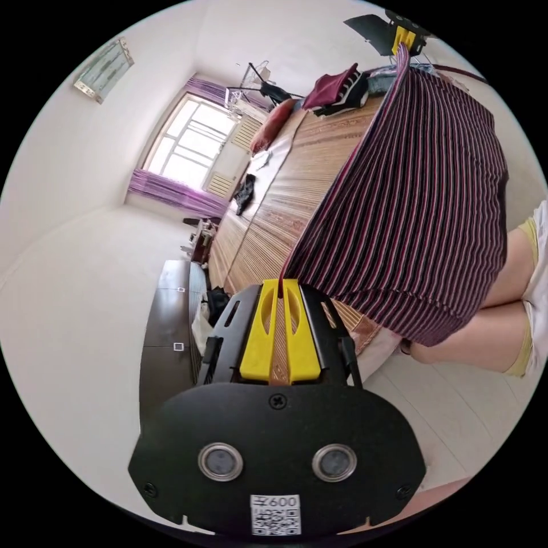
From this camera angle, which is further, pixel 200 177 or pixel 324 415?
pixel 200 177

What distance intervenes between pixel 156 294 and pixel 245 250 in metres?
1.100

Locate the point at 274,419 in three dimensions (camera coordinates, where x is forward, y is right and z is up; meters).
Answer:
(0.041, -0.001, -0.046)

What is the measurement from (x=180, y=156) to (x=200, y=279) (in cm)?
332.9

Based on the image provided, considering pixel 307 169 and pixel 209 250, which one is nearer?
pixel 307 169

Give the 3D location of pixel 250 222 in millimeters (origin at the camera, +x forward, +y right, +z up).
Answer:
(1196, -211, 444)

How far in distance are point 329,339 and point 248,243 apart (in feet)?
3.678

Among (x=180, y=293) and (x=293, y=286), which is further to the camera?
(x=180, y=293)

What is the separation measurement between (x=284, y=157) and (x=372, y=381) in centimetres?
169.7

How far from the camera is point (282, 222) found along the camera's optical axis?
0.859 meters

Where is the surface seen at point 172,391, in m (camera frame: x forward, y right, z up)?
(0.752, -0.678, -0.728)

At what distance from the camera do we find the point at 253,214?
1.185m

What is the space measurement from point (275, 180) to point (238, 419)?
126.0cm

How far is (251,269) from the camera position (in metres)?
1.023

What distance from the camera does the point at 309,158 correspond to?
2.562 feet

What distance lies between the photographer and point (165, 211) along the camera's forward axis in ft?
10.285

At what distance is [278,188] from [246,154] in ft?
10.869

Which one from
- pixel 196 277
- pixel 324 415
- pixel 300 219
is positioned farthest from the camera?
pixel 196 277

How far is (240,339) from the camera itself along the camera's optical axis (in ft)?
0.245

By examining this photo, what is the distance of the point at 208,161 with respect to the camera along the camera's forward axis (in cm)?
307.4

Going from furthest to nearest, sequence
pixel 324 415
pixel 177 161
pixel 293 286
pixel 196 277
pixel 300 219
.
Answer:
pixel 177 161 > pixel 196 277 > pixel 300 219 > pixel 293 286 > pixel 324 415

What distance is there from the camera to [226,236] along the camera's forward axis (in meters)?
1.623

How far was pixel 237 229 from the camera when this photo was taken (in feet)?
4.536
